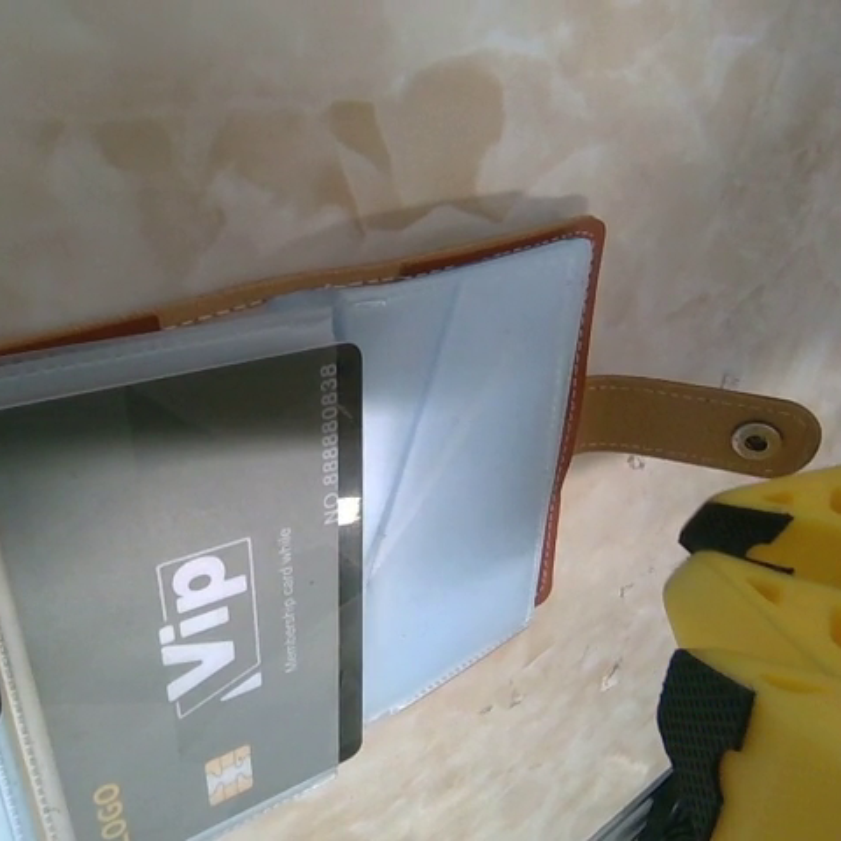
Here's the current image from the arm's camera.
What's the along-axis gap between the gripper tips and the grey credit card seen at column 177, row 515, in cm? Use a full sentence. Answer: Along where the gripper points, the separation between its tips and the grey credit card seen at column 177, row 515 is 1.4 centimetres.
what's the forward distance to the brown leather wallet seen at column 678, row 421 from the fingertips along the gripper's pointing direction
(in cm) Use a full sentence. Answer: The approach depth from the fingertips to the brown leather wallet seen at column 678, row 421 is about 8.0 centimetres.
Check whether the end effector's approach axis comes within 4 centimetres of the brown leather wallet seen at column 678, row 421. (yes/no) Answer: No
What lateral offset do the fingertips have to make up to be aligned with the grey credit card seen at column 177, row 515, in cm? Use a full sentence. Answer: Lining my fingers up with the grey credit card seen at column 177, row 515 takes a sideways move of 2.1 centimetres to the left.
